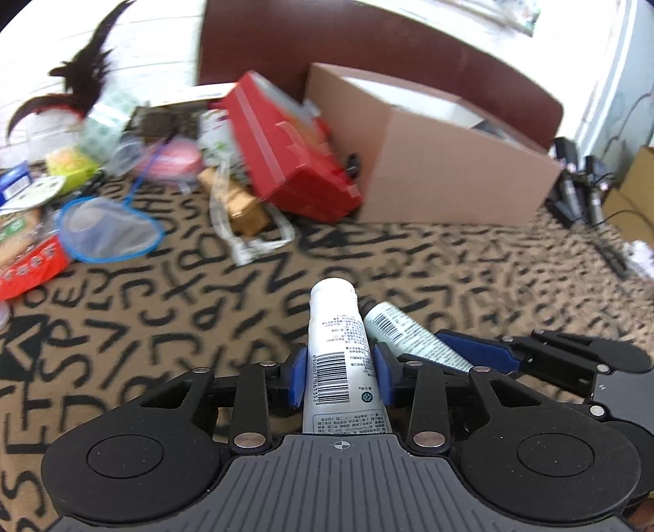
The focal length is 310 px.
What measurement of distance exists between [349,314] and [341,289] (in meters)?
0.019

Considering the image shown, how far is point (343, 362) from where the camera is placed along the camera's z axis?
0.125 m

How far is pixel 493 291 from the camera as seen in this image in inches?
10.45

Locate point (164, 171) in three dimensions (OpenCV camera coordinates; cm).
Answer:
(-18.0, -11.1, 26.7)

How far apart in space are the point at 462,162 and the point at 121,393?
13.21 inches

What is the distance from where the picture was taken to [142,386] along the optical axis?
0.139 m

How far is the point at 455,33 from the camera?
410 millimetres

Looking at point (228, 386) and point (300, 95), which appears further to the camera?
point (300, 95)

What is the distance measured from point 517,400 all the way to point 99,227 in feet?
0.863

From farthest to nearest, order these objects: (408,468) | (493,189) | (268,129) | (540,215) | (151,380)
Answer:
1. (540,215)
2. (493,189)
3. (268,129)
4. (151,380)
5. (408,468)

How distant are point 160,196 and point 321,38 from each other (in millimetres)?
329

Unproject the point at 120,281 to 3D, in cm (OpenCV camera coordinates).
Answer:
(-16.0, 0.2, 18.3)

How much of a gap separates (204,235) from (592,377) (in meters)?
0.287

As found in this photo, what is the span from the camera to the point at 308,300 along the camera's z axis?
0.214 meters

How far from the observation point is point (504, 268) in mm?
302

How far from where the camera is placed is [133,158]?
250mm

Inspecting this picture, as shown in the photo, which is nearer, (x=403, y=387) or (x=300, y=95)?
(x=403, y=387)

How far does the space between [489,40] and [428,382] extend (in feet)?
2.262

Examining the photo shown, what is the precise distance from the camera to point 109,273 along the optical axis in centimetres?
18.5

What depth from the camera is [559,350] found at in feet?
0.452

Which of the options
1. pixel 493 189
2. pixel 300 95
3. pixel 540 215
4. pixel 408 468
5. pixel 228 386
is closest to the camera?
pixel 408 468

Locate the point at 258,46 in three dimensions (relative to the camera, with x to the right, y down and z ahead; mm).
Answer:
(-115, -334, 338)

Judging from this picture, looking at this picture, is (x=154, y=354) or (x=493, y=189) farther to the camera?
(x=493, y=189)
